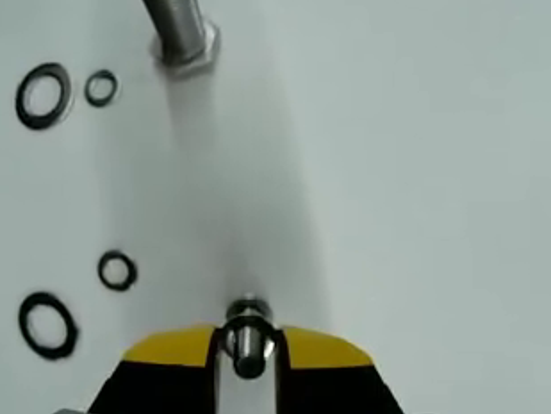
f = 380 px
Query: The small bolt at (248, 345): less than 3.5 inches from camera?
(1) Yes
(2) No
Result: 2
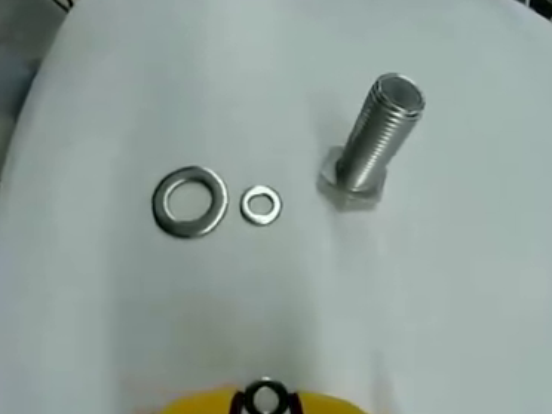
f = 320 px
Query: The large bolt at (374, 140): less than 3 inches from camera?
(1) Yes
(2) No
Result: 2
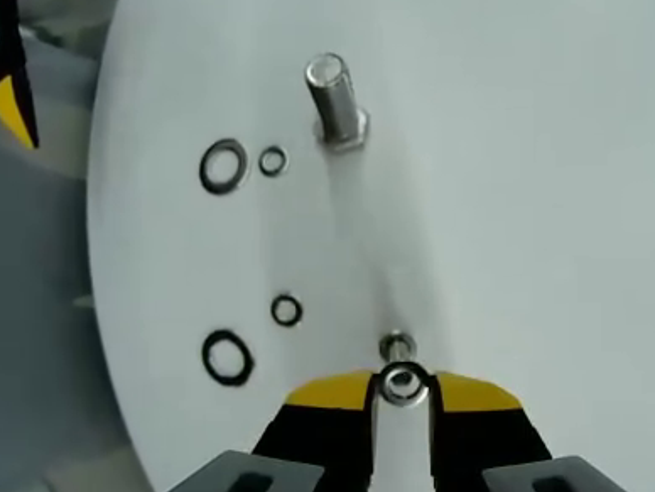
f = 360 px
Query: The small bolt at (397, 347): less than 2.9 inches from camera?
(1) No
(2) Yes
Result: 1
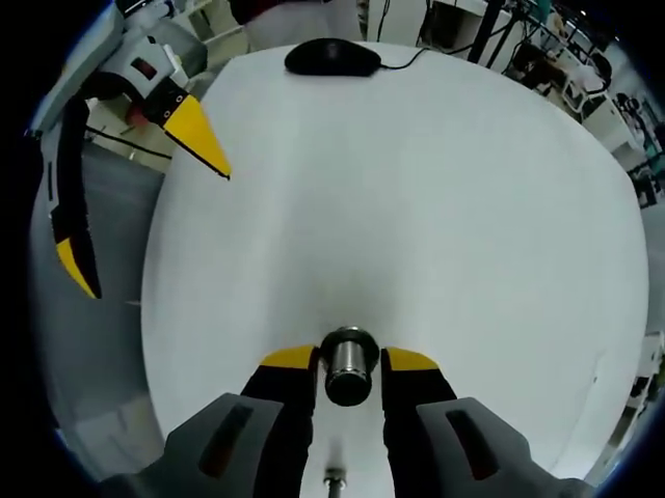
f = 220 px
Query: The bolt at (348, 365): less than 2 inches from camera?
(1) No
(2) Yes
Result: 1
